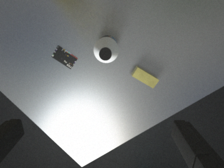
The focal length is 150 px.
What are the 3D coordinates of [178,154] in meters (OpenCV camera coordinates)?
(0.764, 0.808, 1.728)

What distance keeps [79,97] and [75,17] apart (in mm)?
310

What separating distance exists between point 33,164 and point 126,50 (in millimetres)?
1883

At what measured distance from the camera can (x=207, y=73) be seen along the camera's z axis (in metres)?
0.597

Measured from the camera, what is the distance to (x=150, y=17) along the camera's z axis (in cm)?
52.5

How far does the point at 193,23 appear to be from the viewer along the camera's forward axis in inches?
20.93

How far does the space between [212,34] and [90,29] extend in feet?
1.450

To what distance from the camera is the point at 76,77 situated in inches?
23.61

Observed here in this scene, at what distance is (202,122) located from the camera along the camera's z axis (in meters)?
1.576

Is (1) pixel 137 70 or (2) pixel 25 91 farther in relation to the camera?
(2) pixel 25 91

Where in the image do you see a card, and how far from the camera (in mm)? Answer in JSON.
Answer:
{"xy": [64, 57], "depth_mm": 571}

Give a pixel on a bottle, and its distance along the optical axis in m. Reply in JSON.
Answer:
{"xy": [106, 51], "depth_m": 0.349}

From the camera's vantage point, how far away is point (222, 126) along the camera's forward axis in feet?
5.239

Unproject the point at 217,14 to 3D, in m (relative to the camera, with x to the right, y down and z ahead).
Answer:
(0.366, -0.243, 0.522)

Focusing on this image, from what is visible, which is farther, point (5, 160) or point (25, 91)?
point (5, 160)

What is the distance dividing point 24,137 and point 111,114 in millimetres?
1440

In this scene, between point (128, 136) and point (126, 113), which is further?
point (128, 136)

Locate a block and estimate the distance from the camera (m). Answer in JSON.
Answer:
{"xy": [145, 77], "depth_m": 0.573}

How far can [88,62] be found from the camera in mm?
579

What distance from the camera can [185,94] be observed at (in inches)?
24.72
